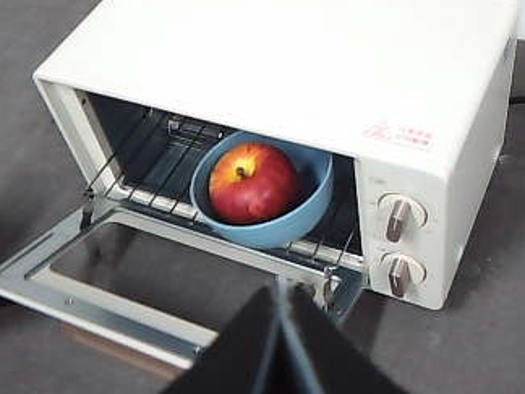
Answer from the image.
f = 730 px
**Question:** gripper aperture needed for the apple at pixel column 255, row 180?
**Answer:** approximately 0.074 metres

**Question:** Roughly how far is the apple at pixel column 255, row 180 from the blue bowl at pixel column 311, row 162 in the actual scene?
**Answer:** approximately 0.056 metres

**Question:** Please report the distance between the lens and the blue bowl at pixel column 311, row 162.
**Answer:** approximately 0.609 metres

